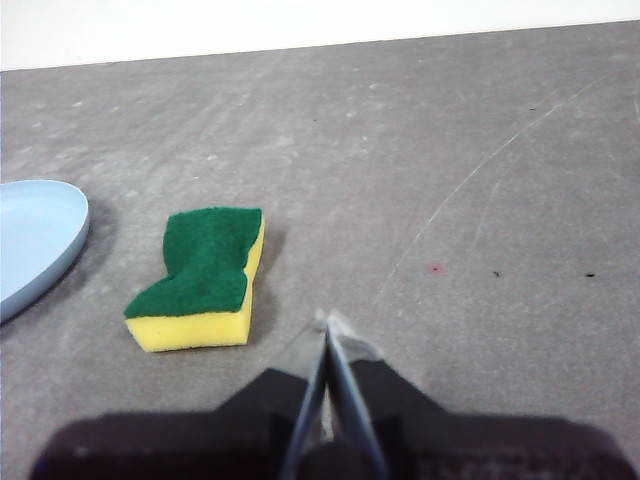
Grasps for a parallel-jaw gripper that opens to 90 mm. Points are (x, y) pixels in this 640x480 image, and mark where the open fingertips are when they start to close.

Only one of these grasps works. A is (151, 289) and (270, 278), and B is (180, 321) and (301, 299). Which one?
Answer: A

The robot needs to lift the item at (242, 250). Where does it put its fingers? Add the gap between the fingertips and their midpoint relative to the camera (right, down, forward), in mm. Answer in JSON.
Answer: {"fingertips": [[153, 275], [270, 283]], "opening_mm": 85, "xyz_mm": [-78, 27, 299]}

